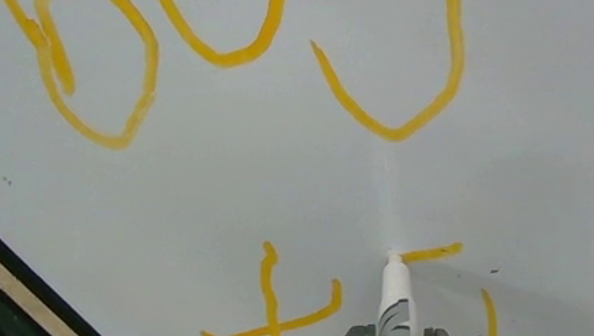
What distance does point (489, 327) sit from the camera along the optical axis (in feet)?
0.66

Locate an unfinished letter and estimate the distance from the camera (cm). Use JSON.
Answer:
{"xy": [492, 325], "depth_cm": 20.2}

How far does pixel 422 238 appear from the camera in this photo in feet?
0.61

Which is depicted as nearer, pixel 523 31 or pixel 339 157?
pixel 523 31

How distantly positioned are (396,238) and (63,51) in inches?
3.92

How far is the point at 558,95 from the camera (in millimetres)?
163

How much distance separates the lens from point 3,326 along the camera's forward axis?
13.69 inches

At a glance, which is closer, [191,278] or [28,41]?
[28,41]

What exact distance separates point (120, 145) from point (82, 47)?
2.6 centimetres

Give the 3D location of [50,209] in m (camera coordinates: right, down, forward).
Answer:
(-0.067, 0.012, 0.189)

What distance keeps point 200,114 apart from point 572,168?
0.10m

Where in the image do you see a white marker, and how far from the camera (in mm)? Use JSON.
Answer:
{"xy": [394, 330], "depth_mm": 130}

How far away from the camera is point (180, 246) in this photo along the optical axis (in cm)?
19.3

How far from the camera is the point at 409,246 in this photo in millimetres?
189

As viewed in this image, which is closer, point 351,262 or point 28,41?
point 28,41

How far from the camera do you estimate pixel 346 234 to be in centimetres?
18.8

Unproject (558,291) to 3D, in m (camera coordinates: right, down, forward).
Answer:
(0.085, 0.040, 0.193)

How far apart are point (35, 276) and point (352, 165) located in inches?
3.96

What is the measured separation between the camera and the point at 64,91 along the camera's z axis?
6.80 inches
